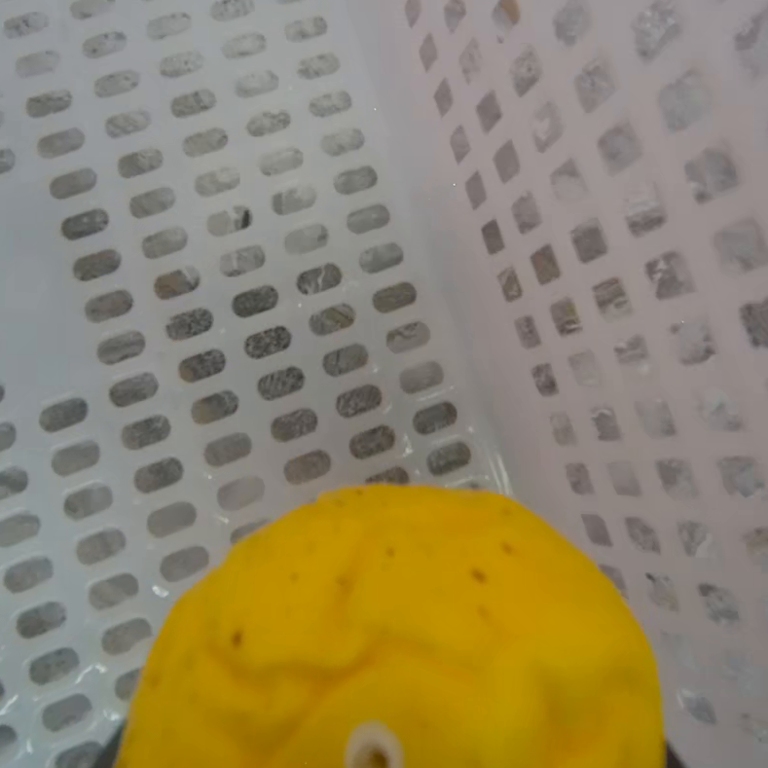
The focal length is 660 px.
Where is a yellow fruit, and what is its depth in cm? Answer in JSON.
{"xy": [409, 648], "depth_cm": 6.0}
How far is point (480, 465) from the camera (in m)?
0.16
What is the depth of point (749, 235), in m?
0.09
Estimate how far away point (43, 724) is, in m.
0.14
